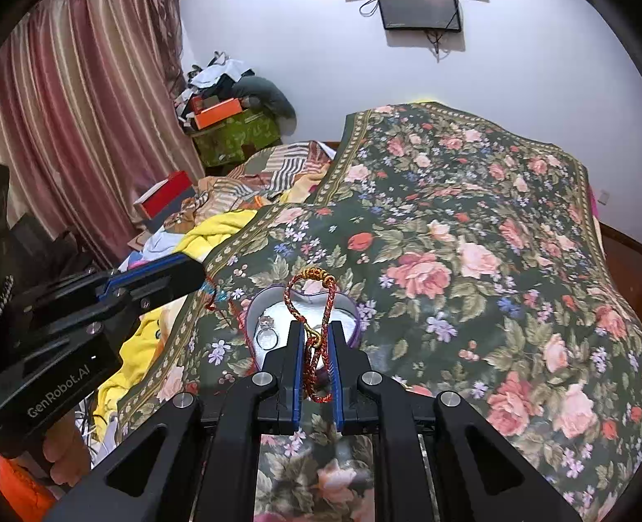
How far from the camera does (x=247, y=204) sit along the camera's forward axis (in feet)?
2.565

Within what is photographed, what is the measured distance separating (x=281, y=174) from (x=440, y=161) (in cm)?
60.7

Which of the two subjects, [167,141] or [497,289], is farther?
[167,141]

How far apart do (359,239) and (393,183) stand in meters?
0.292

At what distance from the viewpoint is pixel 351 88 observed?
1249 millimetres

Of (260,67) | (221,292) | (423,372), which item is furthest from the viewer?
(260,67)

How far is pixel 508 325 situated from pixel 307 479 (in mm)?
212

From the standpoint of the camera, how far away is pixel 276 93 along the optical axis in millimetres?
1337

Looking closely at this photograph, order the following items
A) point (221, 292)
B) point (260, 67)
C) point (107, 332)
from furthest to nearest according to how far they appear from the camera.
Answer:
point (260, 67), point (221, 292), point (107, 332)

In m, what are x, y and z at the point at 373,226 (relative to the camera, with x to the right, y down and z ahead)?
(0.062, -0.040, 0.296)

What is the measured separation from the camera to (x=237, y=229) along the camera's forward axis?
0.482 meters

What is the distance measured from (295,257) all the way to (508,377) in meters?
0.264

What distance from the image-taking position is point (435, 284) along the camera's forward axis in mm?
223

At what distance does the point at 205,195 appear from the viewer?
88.1cm

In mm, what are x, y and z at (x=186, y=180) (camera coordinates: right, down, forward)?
(-638, -388, 1052)

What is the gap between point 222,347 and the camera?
9.10 inches

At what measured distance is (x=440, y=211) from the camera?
332mm

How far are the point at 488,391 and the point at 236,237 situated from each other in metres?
0.379

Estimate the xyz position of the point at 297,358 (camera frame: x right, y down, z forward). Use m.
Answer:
(-0.009, 0.036, 0.090)

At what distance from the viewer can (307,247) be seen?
313 mm

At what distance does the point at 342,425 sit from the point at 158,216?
1175 millimetres

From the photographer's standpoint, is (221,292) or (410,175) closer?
(221,292)

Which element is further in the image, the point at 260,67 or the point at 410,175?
the point at 260,67
